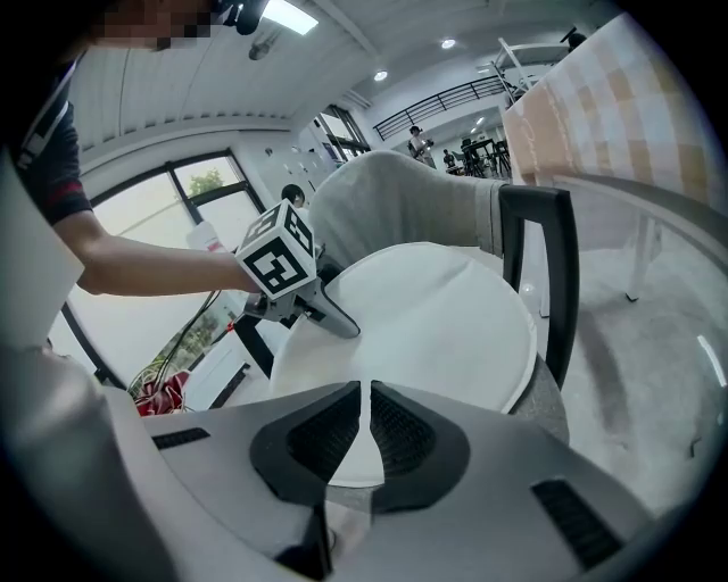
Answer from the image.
Question: Any idea how far the point at (x=444, y=241) is from the point at (x=247, y=177)?
[A] 2.812m
[B] 10.126m
[C] 5.336m
Answer: A

Question: Pick the farther one: the point at (x=444, y=241) or the point at (x=266, y=282).
[A] the point at (x=266, y=282)
[B] the point at (x=444, y=241)
Answer: B

Question: From the camera, how far is the point at (x=352, y=198)?
[A] 0.590m
[B] 0.258m
[C] 0.390m
[D] 0.893m
Answer: C

Question: What distance separates the point at (x=476, y=202) from the camera?
[A] 0.107m
[B] 0.216m
Answer: B

Question: Work out whether the point at (x=243, y=262) or the point at (x=247, y=177) is the more distant one.
[A] the point at (x=243, y=262)
[B] the point at (x=247, y=177)
Answer: B

Question: camera to the point at (x=239, y=176) distance pls
[A] 1.831m
[B] 1.122m
Answer: A

Question: Please determine how far apart the point at (x=243, y=262) and the point at (x=476, y=202) are.
[A] 0.320m
[B] 0.590m
[C] 1.089m
[D] 0.174m
Answer: A

